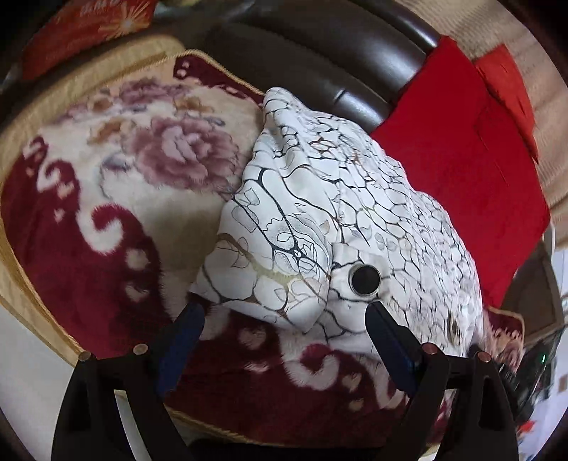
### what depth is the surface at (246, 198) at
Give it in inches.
5.8 inches

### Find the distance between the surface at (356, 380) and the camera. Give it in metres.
0.152 metres

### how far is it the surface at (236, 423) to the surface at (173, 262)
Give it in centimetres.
12.5 centimetres

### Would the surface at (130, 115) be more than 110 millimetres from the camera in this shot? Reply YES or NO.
YES

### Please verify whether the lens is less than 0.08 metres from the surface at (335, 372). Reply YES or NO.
NO

